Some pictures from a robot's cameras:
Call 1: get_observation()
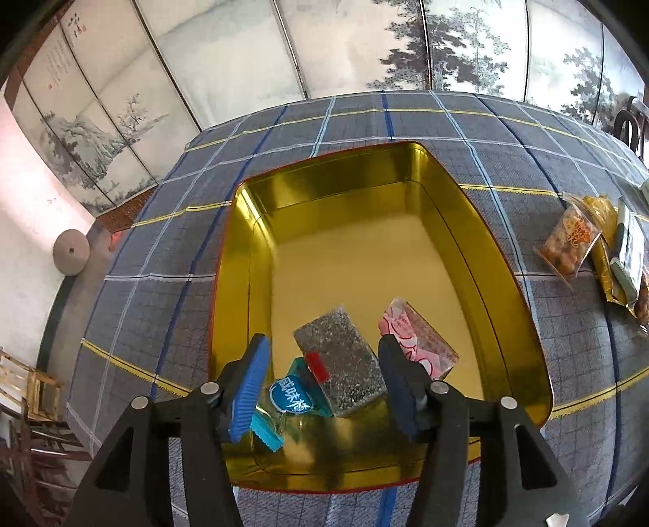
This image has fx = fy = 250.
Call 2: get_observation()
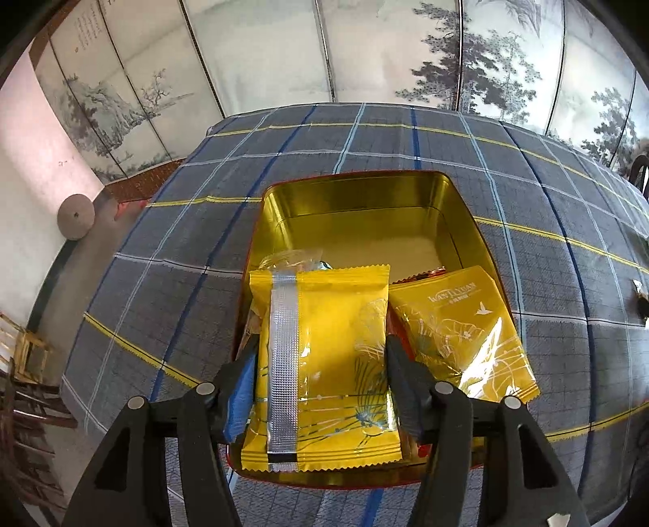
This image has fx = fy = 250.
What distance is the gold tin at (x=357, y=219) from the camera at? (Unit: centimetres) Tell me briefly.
It's about 24.5 cm away.
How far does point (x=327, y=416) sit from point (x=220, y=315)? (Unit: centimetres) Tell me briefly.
Just about 15.5 cm.
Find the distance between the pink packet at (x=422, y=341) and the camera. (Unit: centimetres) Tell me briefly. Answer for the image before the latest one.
Roughly 12.0 cm.
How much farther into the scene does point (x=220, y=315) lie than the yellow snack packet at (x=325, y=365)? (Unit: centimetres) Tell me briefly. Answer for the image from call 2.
That's about 11.1 cm.
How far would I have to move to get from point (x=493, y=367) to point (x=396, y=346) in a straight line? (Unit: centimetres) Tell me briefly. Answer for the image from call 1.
Best guess: 9.2 cm.
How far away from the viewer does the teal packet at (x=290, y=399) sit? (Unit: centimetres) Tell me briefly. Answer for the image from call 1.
The teal packet at (x=290, y=399) sits about 12.5 cm away.
